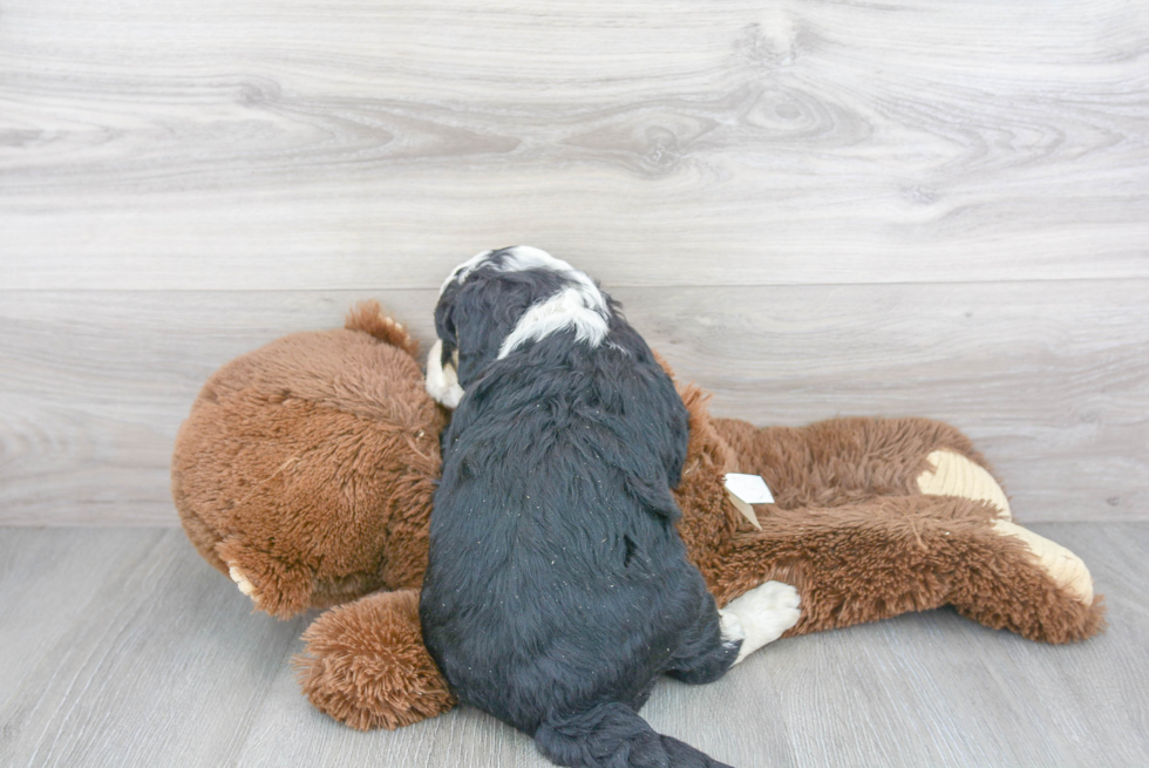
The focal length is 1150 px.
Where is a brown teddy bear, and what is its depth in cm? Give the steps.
Location: (369, 471)
Endpoints: (172, 486), (1087, 570)
Apparent size = √((1087 − 172)² + (570 − 486)²) = 919 px
Real size ≈ 71.0 cm
Depth = focal length × real size ÷ apparent size = 1150 × 71.0 ÷ 919 = 88.8 cm
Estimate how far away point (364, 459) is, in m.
0.88
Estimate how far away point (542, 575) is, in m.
0.75
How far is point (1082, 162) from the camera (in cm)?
97.5
